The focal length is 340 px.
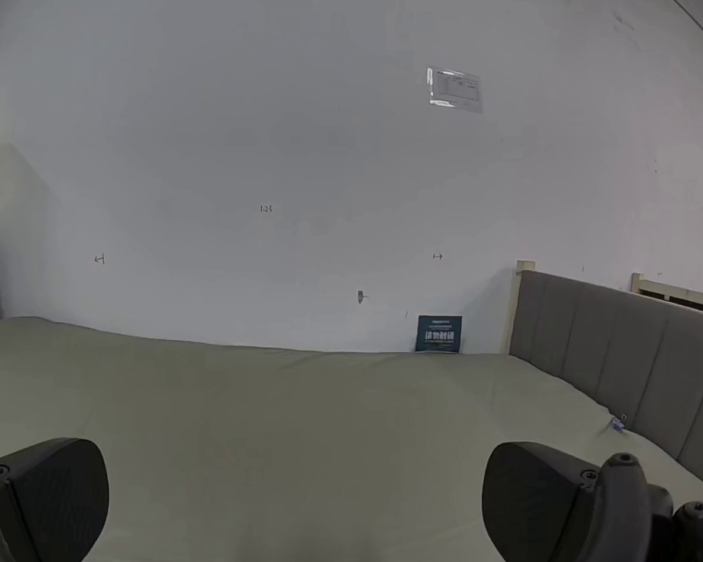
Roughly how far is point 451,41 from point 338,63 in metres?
0.484

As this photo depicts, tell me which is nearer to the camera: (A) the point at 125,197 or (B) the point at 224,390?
(B) the point at 224,390

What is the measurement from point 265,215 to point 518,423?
954mm

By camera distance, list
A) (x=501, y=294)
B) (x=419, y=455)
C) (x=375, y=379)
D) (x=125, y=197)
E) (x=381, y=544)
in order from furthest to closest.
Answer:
(x=501, y=294) > (x=125, y=197) > (x=375, y=379) > (x=419, y=455) > (x=381, y=544)

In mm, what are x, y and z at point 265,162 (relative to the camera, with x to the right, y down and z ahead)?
(-281, -403, 1063)

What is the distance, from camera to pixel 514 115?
116.8cm

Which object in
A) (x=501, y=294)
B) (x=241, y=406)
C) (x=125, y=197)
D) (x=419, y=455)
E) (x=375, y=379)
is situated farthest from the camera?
(x=501, y=294)

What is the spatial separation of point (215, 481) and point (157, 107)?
1194mm

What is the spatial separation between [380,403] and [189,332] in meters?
0.733

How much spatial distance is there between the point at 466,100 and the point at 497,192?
368 mm

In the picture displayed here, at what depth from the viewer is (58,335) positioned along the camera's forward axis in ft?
2.788

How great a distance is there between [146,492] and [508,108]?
1584 millimetres

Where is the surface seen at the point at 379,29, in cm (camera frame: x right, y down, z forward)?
(13.9, -94.2, 104.8)

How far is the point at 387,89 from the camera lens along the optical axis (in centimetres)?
108.8

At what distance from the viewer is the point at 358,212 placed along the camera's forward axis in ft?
3.715

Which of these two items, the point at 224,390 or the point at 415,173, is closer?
the point at 224,390

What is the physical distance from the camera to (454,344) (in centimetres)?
123.9

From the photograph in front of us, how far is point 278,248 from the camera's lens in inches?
43.59

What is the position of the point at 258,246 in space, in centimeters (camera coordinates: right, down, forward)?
(-31.2, -11.7, 109.6)

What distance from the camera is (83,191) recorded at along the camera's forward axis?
0.966 meters

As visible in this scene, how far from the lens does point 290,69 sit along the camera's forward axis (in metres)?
1.027

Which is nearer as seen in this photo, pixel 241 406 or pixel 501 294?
pixel 241 406

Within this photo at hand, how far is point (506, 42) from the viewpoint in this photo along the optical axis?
3.681 feet
